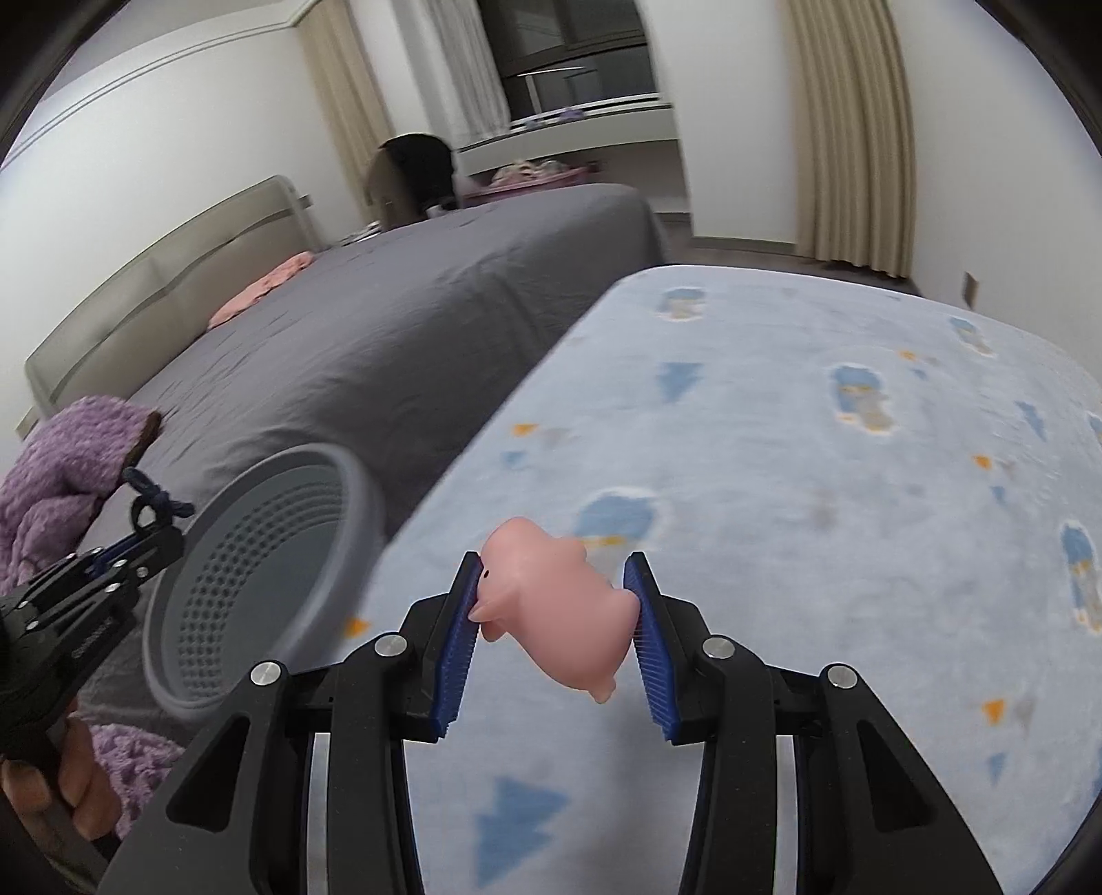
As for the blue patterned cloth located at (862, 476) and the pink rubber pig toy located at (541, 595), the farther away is the blue patterned cloth.
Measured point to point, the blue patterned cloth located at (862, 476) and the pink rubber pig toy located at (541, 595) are 218 mm apart.
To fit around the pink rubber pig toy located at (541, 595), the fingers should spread 28 mm.
